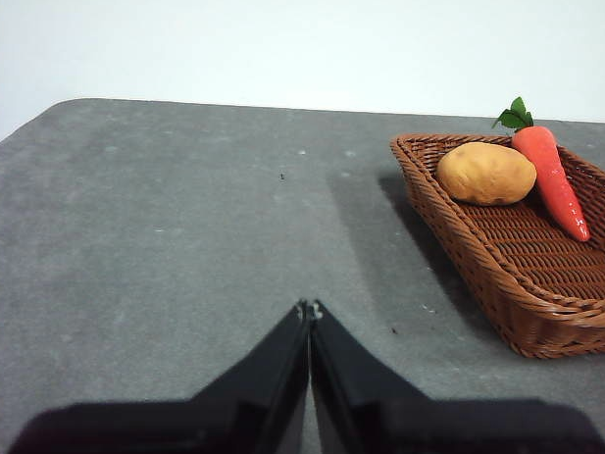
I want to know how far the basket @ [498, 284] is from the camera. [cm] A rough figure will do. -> ~26 cm.
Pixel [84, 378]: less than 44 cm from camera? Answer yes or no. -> Yes.
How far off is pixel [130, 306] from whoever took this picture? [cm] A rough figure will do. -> ~31 cm.
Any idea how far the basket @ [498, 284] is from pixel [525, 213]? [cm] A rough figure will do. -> ~22 cm.
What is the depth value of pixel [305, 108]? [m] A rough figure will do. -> ~0.75 m.
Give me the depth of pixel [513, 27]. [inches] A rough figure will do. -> ~28 in.
